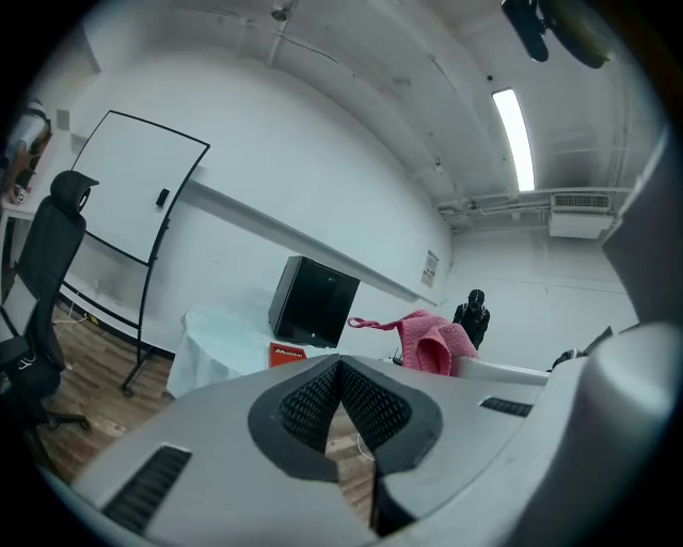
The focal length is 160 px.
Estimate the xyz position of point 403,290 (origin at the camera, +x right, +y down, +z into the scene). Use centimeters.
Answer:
(89.3, 24.2, 219.3)

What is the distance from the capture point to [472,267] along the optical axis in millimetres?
2437

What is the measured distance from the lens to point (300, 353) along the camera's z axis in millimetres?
677

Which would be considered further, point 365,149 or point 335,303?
point 365,149

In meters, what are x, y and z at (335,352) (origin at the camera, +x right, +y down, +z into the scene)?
(-0.034, 0.475, 0.908)

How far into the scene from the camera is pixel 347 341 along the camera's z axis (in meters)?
1.799

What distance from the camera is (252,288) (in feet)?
4.060

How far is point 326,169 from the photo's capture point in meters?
1.343

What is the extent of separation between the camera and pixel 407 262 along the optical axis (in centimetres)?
206.1

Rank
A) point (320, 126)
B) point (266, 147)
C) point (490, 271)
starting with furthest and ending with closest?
point (490, 271), point (320, 126), point (266, 147)

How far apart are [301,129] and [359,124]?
784 mm

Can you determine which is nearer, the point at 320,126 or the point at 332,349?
the point at 332,349

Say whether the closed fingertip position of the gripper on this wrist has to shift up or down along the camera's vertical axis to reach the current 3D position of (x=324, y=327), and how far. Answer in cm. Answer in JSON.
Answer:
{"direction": "down", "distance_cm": 26.4}

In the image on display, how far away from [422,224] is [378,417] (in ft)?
8.427

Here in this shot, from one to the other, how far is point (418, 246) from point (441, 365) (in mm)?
2391

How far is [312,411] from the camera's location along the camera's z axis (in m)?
0.069

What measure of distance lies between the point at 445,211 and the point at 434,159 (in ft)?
3.645

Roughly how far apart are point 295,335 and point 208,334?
425 millimetres

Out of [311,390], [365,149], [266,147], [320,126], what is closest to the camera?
[311,390]

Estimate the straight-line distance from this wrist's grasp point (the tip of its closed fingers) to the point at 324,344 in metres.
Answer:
0.893

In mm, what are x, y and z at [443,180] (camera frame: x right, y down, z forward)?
(1445, -1318, 1861)

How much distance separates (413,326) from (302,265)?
29.24 inches

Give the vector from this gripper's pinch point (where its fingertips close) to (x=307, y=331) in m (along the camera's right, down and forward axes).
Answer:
(-0.193, 0.273, 0.743)

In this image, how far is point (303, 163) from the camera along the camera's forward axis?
122.8 centimetres

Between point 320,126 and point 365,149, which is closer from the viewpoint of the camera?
point 320,126

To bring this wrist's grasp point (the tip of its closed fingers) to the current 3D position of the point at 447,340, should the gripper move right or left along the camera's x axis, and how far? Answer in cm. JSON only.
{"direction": "right", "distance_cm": 7.3}

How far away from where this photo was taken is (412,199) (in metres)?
2.044
